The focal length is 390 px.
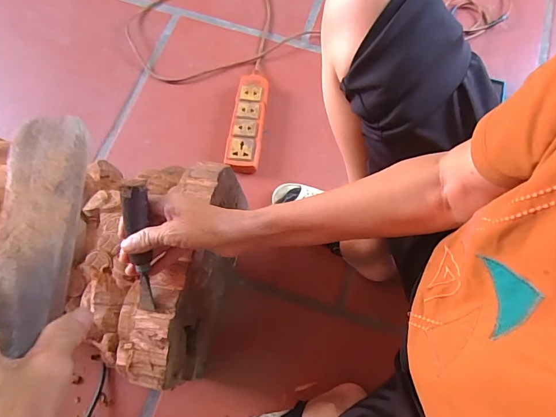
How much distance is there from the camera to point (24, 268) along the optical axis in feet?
0.916

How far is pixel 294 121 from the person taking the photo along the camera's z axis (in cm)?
78.7

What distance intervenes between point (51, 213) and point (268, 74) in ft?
1.957

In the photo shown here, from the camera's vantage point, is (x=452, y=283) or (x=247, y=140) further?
(x=247, y=140)

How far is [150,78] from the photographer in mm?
818

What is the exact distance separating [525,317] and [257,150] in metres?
0.540

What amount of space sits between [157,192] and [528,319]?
446mm

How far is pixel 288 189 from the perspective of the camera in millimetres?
711

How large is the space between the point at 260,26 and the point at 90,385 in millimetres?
761

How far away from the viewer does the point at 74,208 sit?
32.4cm

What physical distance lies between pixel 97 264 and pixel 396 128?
1.264 feet

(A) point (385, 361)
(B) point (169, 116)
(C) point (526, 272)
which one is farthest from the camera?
(B) point (169, 116)

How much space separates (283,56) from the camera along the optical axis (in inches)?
32.53

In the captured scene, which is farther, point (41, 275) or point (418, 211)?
point (418, 211)

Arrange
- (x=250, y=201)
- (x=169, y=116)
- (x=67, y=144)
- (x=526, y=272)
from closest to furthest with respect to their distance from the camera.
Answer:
(x=526, y=272) < (x=67, y=144) < (x=250, y=201) < (x=169, y=116)

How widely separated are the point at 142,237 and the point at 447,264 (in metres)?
0.309

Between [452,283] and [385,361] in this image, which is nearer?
[452,283]

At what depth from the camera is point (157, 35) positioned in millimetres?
863

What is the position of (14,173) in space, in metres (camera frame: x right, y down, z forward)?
(-0.203, -0.027, 0.318)

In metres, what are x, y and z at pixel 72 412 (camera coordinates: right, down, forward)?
(-0.315, 0.316, 0.627)

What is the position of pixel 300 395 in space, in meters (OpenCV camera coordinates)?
(0.037, 0.300, 0.620)

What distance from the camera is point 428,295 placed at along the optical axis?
0.365m

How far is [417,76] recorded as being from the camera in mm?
359
